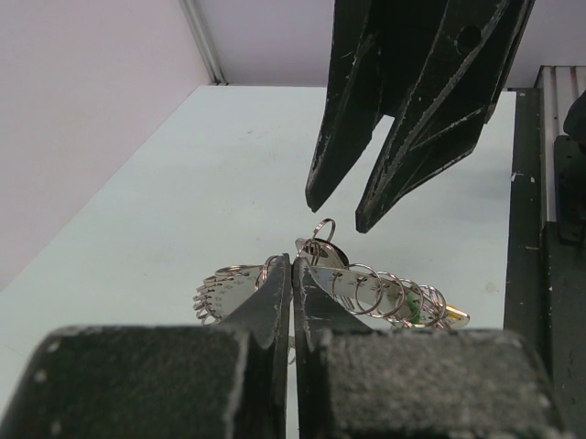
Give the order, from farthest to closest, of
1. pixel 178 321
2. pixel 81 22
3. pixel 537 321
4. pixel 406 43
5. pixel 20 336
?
pixel 81 22, pixel 20 336, pixel 178 321, pixel 537 321, pixel 406 43

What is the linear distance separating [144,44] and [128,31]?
4.1 centimetres

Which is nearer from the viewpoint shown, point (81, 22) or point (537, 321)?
point (537, 321)

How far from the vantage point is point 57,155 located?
2.040 ft

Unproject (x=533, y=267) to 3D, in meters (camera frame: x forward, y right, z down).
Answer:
(0.416, 0.279, 0.053)

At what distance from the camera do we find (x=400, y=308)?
0.581 ft

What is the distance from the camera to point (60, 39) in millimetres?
596

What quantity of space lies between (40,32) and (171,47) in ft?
0.943

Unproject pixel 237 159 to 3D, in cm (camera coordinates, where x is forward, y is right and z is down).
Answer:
(66.7, -10.9, -11.7)

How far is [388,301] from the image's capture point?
176 mm

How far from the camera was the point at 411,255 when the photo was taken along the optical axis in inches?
17.92

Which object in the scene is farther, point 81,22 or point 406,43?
point 81,22

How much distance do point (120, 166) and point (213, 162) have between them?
0.713 feet

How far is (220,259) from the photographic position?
1.706ft

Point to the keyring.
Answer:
[385,292]

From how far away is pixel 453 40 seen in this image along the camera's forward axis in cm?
12.9

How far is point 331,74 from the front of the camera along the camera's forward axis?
0.155 metres

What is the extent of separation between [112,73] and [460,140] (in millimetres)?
722
